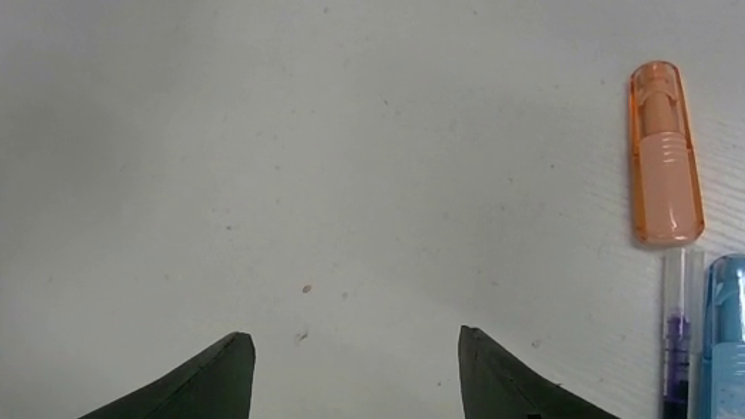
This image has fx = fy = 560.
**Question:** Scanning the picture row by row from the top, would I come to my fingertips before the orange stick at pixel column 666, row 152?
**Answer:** Nope.

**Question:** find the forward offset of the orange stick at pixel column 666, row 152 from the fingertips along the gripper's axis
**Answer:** Around 0.112 meters forward.

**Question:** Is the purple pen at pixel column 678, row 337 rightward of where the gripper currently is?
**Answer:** Yep

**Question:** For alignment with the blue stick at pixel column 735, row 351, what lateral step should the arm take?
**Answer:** My estimate is 0.148 meters right.

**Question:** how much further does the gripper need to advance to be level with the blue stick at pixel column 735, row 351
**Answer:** The blue stick at pixel column 735, row 351: 0.035 meters.

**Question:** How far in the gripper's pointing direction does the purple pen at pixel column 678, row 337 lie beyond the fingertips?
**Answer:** Something like 0.048 meters.

